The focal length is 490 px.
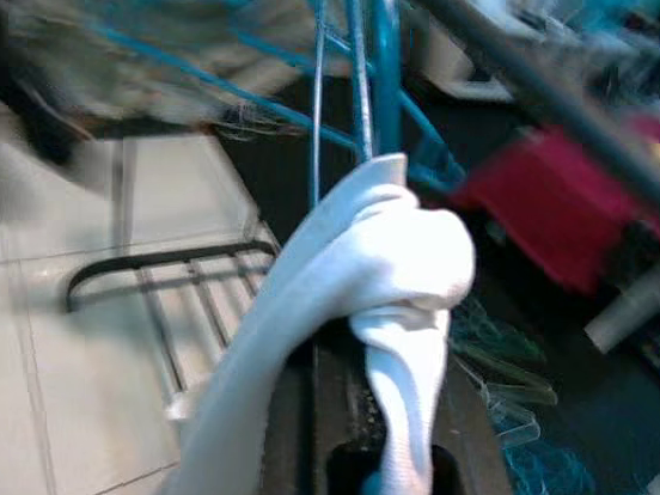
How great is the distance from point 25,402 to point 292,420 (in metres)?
1.046

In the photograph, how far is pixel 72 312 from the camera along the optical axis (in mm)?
1027

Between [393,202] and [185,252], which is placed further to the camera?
[185,252]

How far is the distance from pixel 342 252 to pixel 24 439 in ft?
3.374

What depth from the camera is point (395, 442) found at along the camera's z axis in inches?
2.50

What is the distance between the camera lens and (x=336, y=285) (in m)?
0.072

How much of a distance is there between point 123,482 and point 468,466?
38.71 inches

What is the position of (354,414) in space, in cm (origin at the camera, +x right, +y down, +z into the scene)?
(0.3, 2.2, 6.4)

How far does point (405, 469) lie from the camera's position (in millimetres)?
63

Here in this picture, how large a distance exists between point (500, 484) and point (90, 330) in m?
1.099

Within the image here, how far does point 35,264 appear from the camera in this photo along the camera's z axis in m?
1.075

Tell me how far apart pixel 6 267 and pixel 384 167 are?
3.994ft

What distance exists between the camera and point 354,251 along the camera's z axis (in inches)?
2.83

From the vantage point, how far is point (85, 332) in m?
1.009

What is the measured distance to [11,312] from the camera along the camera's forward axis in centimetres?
99.0

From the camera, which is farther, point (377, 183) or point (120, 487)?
point (120, 487)

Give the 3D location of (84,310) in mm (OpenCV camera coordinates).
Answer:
(-537, 137, 1038)

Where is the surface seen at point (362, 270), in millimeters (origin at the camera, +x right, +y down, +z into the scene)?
(5, 3, 71)

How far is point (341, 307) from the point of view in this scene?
0.072 meters

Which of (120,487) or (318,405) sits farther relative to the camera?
(120,487)

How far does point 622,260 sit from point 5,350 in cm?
133.6
